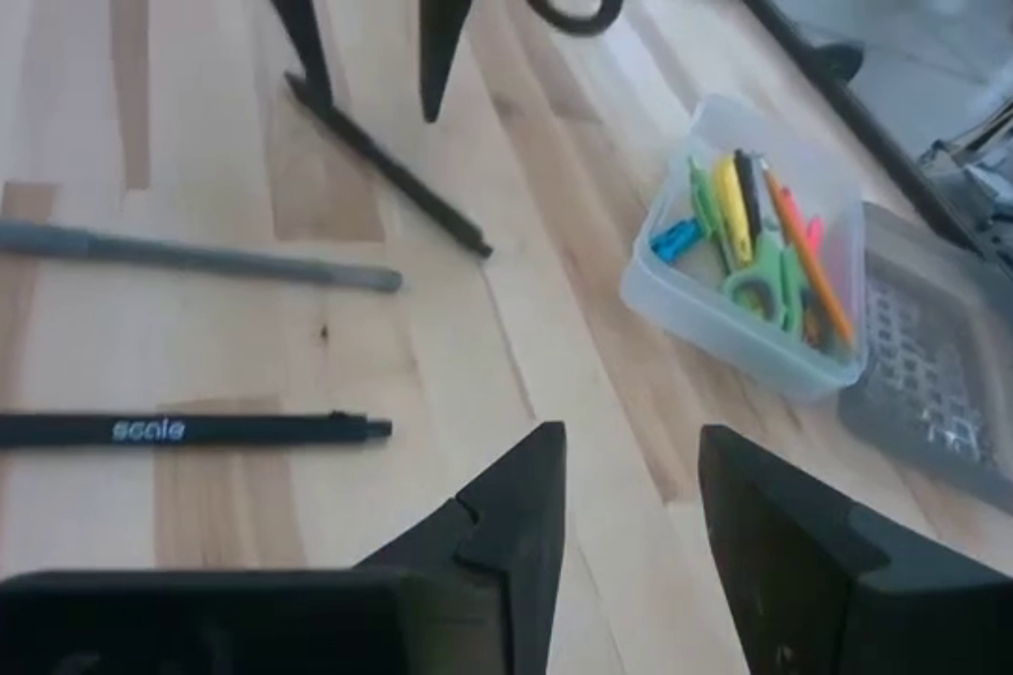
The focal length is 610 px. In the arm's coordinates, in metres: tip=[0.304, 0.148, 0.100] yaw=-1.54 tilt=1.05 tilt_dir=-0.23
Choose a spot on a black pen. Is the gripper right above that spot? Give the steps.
Black pen: pixel (15, 430)
Where the gripper would land: (459, 600)
Offset right in the picture ≈ -0.136 m
Offset up in the picture ≈ 0.032 m
Picture right, in the arm's axes = (cos(yaw), sin(yaw)) = (cos(-1.54), sin(-1.54)) = (0.031, -1.000)
Picture up, in the arm's axes = (-sin(yaw), cos(yaw)) = (1.000, 0.031)
Move = offset right × picture right + offset up × picture up = -0.136 × (0.031, -1.000) + 0.032 × (1.000, 0.031) = (0.028, 0.137) m
Target = tip + move = (0.304, 0.148) + (0.028, 0.137) = (0.332, 0.285) m
Distance to move = √(0.028² + 0.137²) = 0.140 m
Lined up (within 0.02 m)? 0.140 ≥ 0.02, so no
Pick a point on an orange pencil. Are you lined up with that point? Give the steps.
Orange pencil: pixel (794, 227)
Where the gripper would land: (459, 600)
Offset right in the picture ≈ 0.181 m
Offset up in the picture ≈ 0.235 m
Picture right, in the arm's axes = (cos(yaw), sin(yaw)) = (cos(-1.54), sin(-1.54)) = (0.031, -1.000)
Picture up, in the arm's axes = (-sin(yaw), cos(yaw)) = (1.000, 0.031)
Move = offset right × picture right + offset up × picture up = 0.181 × (0.031, -1.000) + 0.235 × (1.000, 0.031) = (0.241, -0.174) m
Target = tip + move = (0.304, 0.148) + (0.241, -0.174) = (0.545, -0.026) m
Distance to move = √(0.241² + (-0.174)²) = 0.297 m
Lined up (within 0.02 m)? 0.297 ≥ 0.02, so no
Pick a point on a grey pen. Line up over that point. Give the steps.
Grey pen: pixel (2, 235)
Where the gripper would land: (459, 600)
Offset right in the picture ≈ -0.173 m
Offset up in the picture ≈ 0.103 m
Picture right, in the arm's axes = (cos(yaw), sin(yaw)) = (cos(-1.54), sin(-1.54)) = (0.031, -1.000)
Picture up, in the arm's axes = (-sin(yaw), cos(yaw)) = (1.000, 0.031)
Move = offset right × picture right + offset up × picture up = -0.173 × (0.031, -1.000) + 0.103 × (1.000, 0.031) = (0.098, 0.176) m
Target = tip + move = (0.304, 0.148) + (0.098, 0.176) = (0.402, 0.324) m
Distance to move = √(0.098² + 0.176²) = 0.201 m
Lined up before moving (within 0.02 m)? 0.201 ≥ 0.02, so no
